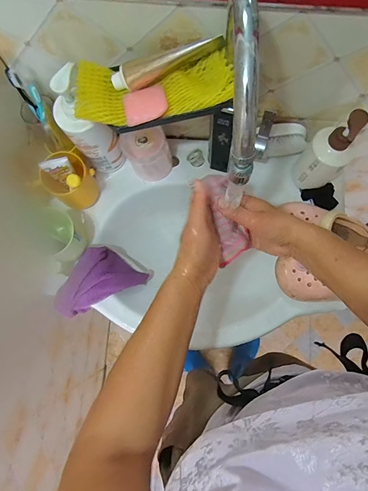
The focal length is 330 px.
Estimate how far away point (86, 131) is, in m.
0.522
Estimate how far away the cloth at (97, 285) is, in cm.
66.4
